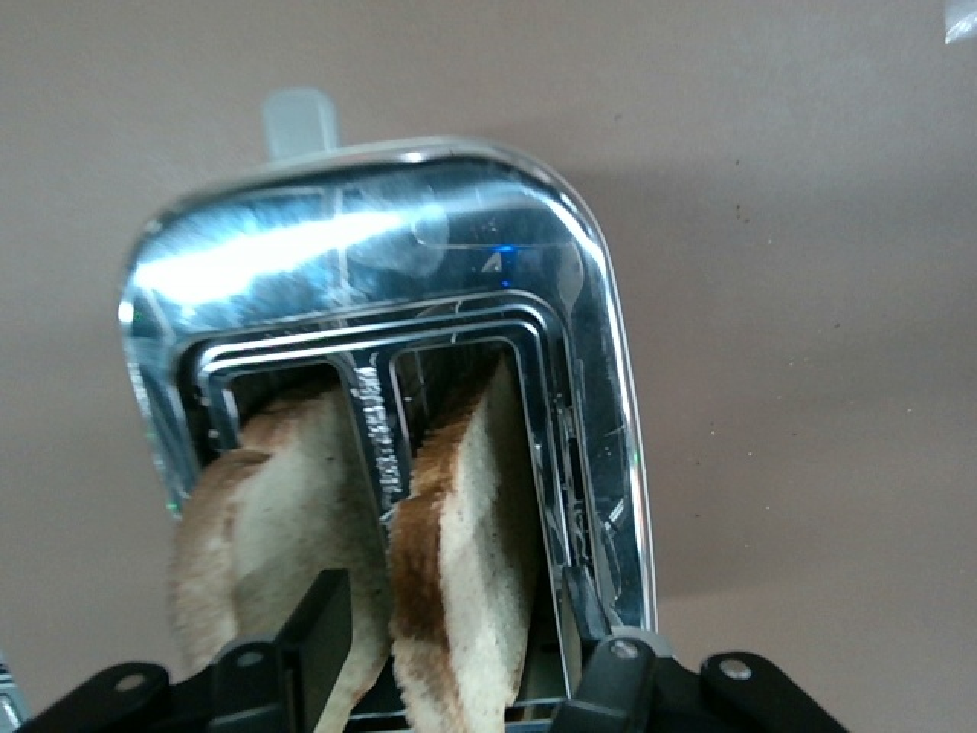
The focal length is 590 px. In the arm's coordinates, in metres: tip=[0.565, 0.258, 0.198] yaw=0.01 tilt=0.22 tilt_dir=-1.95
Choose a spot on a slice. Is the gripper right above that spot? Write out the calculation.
Slice: pixel (466, 527)
Spot straight below the gripper: (456, 596)
Gap right in the picture ≈ 0.002 m
Gap up in the picture ≈ 0.017 m
Picture right, in the arm's axes = (cos(yaw), sin(yaw)) = (cos(0.01), sin(0.01)) = (1.000, 0.010)
Picture up, in the arm's axes = (-sin(yaw), cos(yaw)) = (-0.010, 1.000)
Move = gap right · picture right + gap up · picture up = 0.002 · (1.000, 0.010) + 0.017 · (-0.010, 1.000) = (0.002, 0.017) m
Target = tip + move = (0.565, 0.258) + (0.002, 0.017) = (0.567, 0.275) m
Distance to move = √(0.002² + 0.017²) = 0.017 m
Lined up (within 0.02 m)? 0.017 < 0.02, so yes
